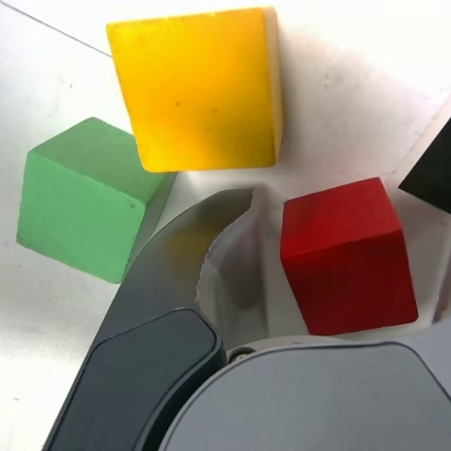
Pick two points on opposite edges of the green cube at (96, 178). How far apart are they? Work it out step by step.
True size ~ 5.4 cm
Endpoints: (61, 261), (118, 129)
Size in the image = sqrt((118 - 61)**2 + (261 - 129)**2) = 144 px
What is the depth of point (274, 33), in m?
0.105
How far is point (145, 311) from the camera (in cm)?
7.7
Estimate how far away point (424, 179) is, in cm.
14.2
